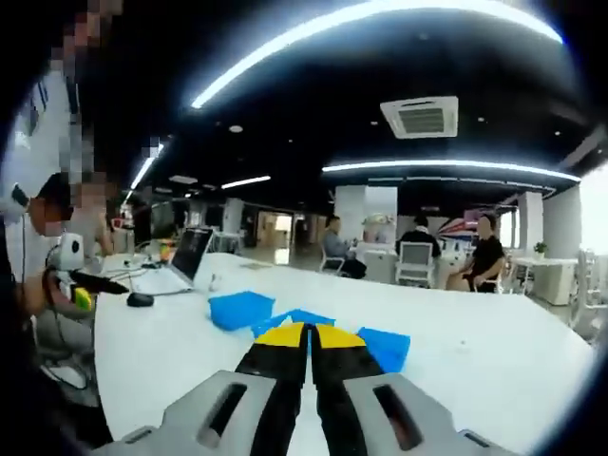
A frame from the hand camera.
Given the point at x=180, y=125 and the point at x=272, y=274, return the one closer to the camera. point at x=272, y=274
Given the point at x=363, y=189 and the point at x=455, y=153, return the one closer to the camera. point at x=455, y=153
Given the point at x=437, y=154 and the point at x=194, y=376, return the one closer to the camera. point at x=194, y=376
